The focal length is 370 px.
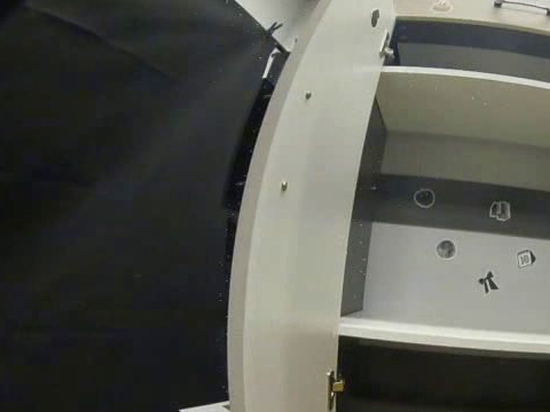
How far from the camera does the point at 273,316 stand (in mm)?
275

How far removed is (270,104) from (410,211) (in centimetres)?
50.0

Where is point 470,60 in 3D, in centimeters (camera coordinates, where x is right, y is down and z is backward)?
(34.0, -35.7, -61.7)

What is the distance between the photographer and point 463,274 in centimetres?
61.5

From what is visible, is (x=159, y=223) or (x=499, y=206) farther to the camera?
(x=159, y=223)

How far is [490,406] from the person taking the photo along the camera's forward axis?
1.624ft

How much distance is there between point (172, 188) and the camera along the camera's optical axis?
37.23 inches

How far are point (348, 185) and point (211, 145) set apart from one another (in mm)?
703

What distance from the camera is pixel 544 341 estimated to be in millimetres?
335

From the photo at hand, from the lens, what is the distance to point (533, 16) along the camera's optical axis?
465mm

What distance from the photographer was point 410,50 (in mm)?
658

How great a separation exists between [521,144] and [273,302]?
2.091ft

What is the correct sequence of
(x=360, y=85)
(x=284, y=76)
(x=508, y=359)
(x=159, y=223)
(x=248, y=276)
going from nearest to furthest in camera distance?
1. (x=248, y=276)
2. (x=284, y=76)
3. (x=360, y=85)
4. (x=508, y=359)
5. (x=159, y=223)

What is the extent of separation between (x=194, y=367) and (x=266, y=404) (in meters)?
0.754

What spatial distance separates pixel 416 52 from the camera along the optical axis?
2.153 feet

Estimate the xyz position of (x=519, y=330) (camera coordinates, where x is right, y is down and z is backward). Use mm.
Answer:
(458, 265, -543)

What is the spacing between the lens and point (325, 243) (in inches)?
15.25

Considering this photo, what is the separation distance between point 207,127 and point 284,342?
882 mm

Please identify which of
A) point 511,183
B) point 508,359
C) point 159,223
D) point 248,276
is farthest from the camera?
point 159,223

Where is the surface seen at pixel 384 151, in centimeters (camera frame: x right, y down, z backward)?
(21.6, -13.1, -73.3)

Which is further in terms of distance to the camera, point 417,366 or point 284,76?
point 417,366

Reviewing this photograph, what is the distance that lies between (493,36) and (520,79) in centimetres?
15.5

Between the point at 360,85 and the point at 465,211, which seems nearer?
the point at 360,85
